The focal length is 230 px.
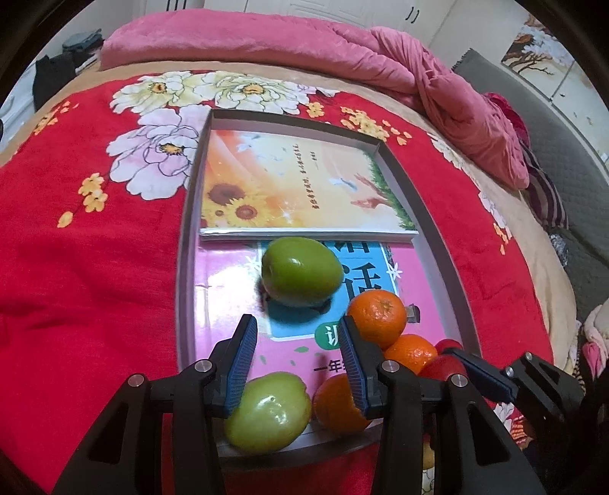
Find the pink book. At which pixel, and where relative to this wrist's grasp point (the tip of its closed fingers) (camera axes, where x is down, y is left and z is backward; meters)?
[225,305], offset (-0.006, 0.048, -0.015)

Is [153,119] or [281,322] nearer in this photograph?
[281,322]

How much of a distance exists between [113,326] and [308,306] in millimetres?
135

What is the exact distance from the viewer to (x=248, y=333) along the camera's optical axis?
0.103 metres

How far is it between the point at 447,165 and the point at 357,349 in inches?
16.74

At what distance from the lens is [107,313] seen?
0.391 ft

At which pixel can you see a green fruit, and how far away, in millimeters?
(303, 271), 132 millimeters

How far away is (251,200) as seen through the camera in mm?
181

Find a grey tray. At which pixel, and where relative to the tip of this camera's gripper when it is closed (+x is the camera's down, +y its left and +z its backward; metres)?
(185, 267), offset (-0.031, 0.070, -0.001)

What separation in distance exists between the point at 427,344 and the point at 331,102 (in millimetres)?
388

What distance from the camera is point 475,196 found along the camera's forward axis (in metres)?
0.338

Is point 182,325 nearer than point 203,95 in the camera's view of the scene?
Yes

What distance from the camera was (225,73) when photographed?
0.288 metres

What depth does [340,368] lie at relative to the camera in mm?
147

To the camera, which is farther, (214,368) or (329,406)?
(329,406)

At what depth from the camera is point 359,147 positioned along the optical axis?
0.279 metres

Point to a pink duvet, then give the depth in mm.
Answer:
[381, 76], 495 mm

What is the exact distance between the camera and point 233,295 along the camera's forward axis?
0.150 m

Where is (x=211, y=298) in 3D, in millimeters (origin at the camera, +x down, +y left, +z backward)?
(25, 58, -145)

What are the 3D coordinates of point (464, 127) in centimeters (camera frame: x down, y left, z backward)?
(-35.8, -44.3, -44.0)

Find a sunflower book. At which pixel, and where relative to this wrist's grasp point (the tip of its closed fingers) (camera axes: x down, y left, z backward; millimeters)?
[297,190], offset (-97, 2, -73)

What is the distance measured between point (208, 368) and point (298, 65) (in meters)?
0.645
